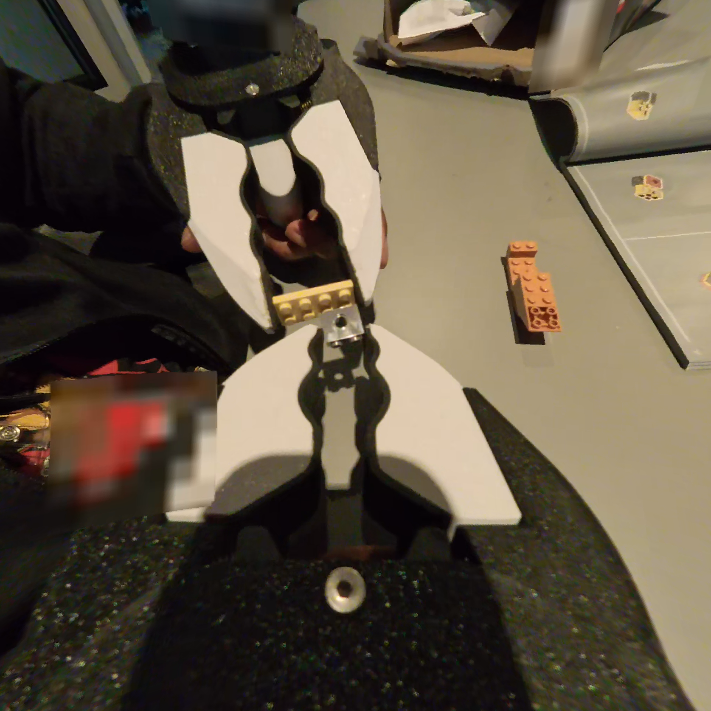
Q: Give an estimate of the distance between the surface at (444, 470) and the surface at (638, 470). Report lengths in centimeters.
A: 14.4 cm
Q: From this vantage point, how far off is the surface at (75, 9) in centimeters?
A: 206.8 cm
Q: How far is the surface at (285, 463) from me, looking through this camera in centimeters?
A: 7.2 cm
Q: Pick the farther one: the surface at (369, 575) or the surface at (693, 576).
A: The surface at (693, 576)
